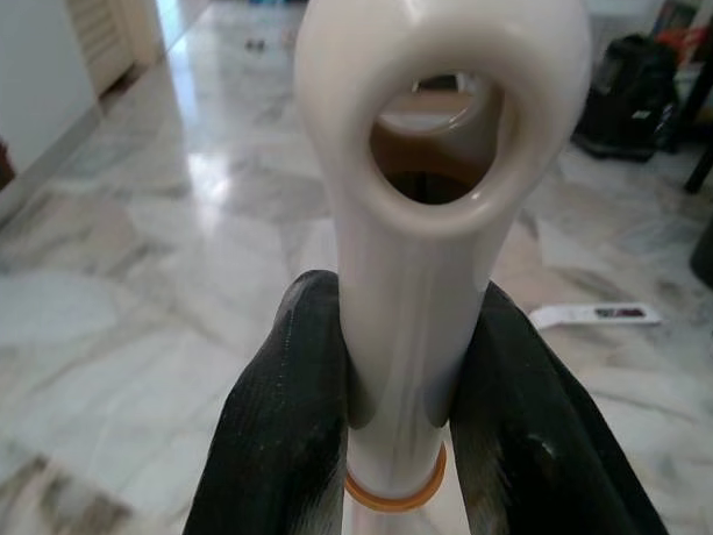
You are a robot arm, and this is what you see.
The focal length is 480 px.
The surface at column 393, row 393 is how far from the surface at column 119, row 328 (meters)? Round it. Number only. 1.12
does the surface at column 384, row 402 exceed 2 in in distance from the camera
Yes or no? yes
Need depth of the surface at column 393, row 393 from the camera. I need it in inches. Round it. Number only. 3
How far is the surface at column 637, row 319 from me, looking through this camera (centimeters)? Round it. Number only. 113
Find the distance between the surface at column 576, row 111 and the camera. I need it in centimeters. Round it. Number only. 7
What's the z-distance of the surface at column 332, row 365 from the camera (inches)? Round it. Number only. 3
